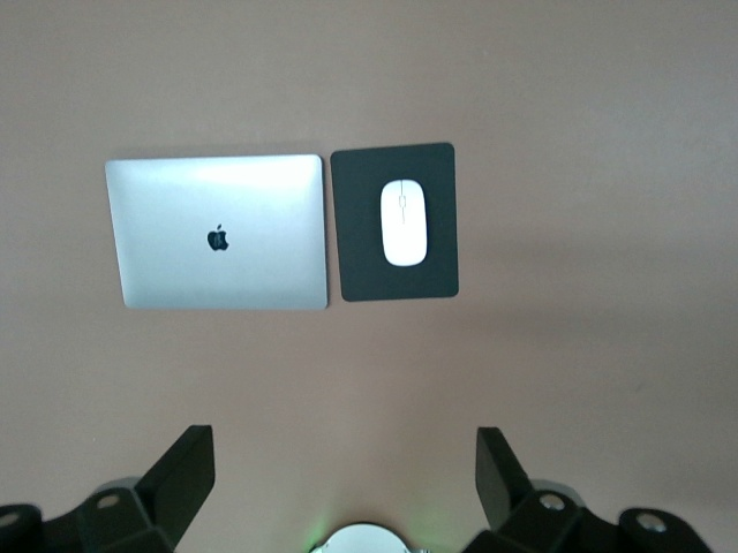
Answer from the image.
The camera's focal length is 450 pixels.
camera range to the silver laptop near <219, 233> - 0.622 m
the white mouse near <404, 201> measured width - 0.058 m
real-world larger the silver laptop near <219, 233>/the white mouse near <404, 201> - the silver laptop
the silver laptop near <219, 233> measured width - 0.210 m
